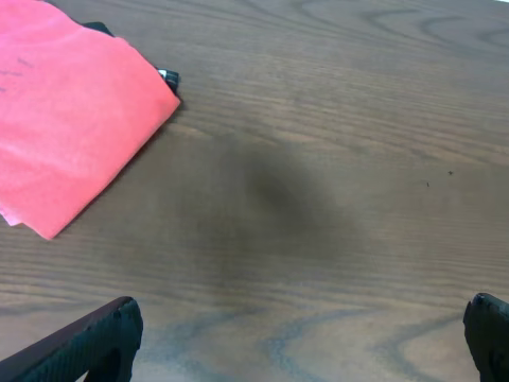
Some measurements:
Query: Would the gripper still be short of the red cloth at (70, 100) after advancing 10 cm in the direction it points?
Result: Yes
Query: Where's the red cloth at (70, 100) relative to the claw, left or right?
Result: Left
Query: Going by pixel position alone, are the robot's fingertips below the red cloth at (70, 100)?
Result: Yes
